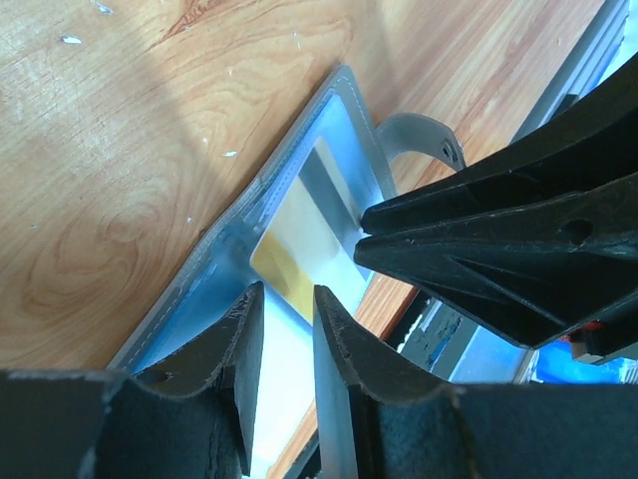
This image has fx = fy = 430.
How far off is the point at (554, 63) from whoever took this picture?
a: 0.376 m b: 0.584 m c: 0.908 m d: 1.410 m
a

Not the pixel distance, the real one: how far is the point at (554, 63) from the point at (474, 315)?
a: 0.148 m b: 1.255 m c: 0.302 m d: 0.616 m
c

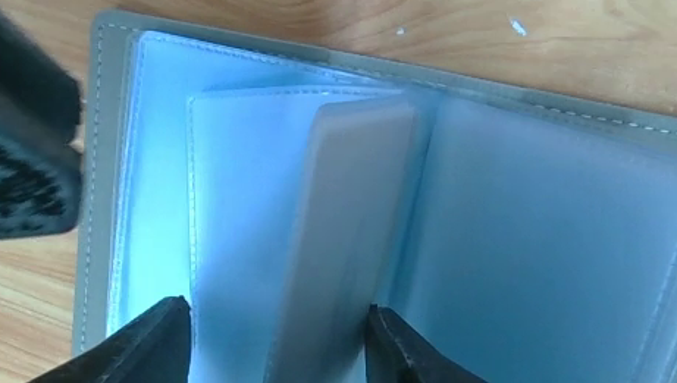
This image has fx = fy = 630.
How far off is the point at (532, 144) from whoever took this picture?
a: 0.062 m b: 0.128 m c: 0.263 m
b

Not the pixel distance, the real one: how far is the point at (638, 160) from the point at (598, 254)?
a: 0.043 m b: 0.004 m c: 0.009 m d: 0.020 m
d

